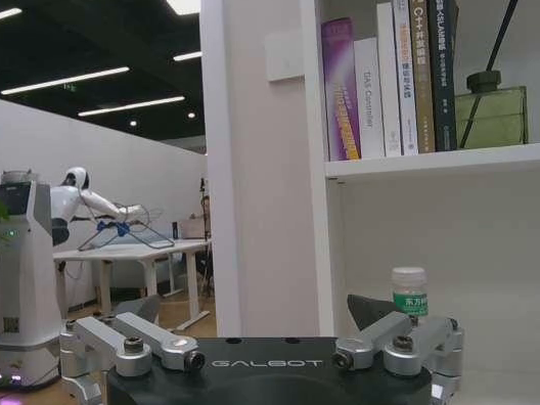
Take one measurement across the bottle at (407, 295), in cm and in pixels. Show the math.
Physical size ≈ 3.8 cm
Edge pixels: (393, 296), (425, 294)
Size in the image = √((425 - 393)² + (296 - 294)²) = 32 px
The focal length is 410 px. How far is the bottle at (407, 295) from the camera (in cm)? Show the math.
Distance from the camera = focal length × physical size / size in the image = 410 × 3.8 / 32 = 48.7 cm
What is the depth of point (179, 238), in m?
4.612
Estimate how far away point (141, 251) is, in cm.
324.7
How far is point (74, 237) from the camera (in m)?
4.017
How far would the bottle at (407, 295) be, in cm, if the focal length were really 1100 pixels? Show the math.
Distance from the camera = focal length × physical size / size in the image = 1100 × 3.8 / 32 = 130.6 cm
